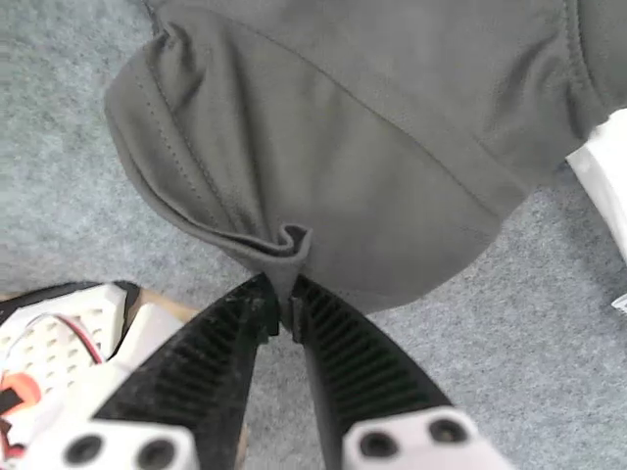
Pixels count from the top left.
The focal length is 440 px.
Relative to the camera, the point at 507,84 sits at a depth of 17.9 cm.
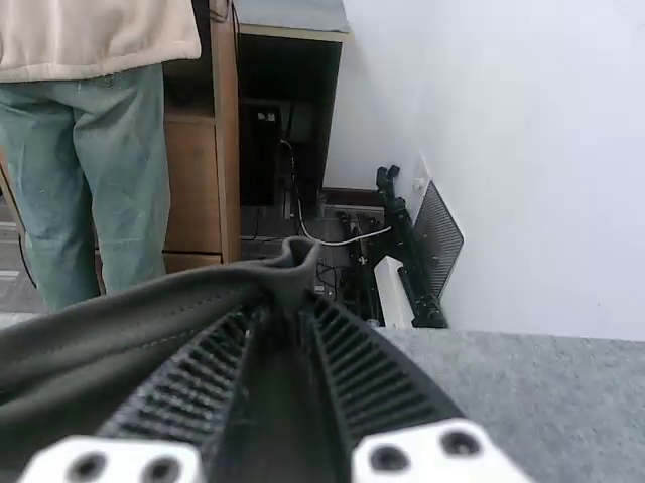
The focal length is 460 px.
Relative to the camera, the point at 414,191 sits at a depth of 150.4 cm.
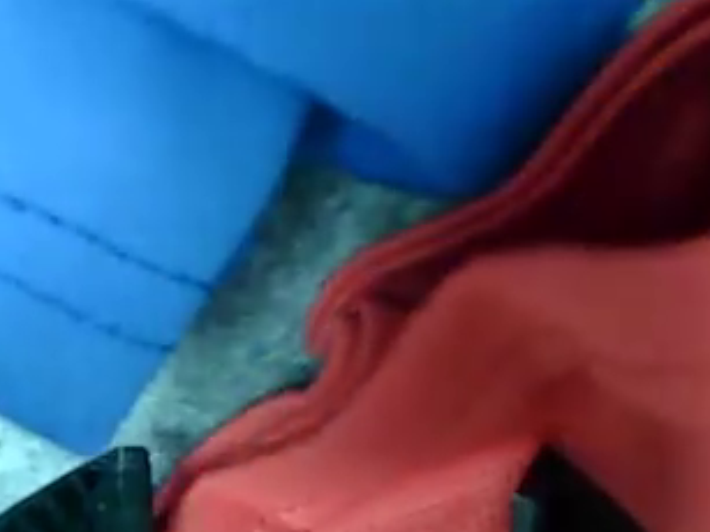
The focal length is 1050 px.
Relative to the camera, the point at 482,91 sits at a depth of 9.2 cm.
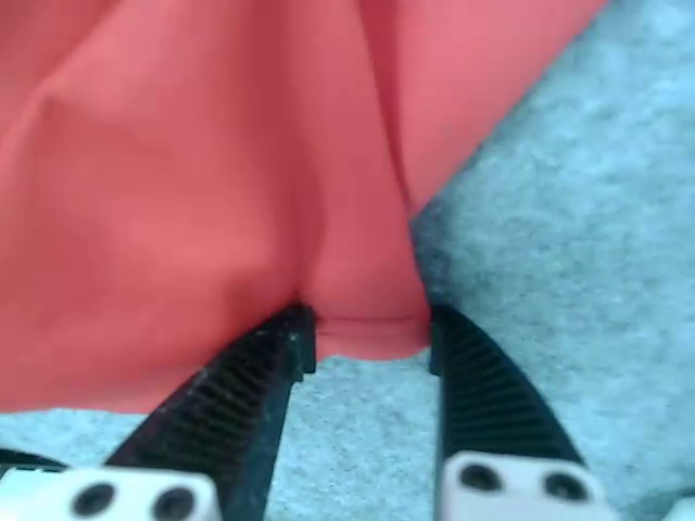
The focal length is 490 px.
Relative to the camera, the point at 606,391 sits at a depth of 12.2 cm.
